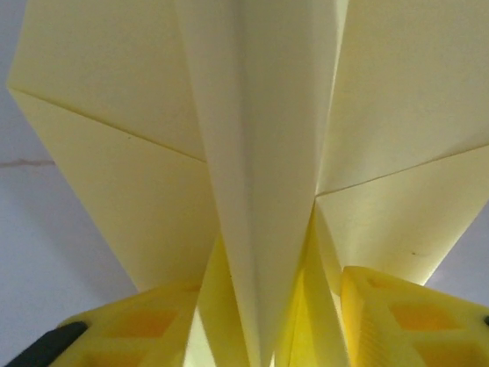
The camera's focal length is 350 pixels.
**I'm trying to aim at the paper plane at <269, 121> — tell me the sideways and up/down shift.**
left: 0.3 centimetres / up: 4.7 centimetres

